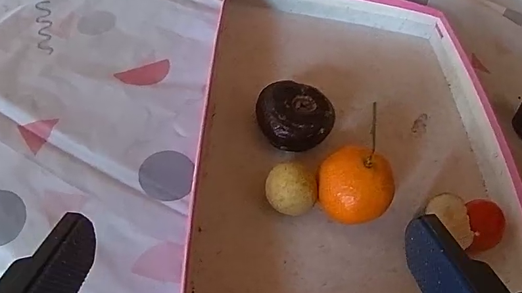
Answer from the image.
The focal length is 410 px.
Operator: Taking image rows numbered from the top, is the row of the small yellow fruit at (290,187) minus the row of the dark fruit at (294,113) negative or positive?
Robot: positive
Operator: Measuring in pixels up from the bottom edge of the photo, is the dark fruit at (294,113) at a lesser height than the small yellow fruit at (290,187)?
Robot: no
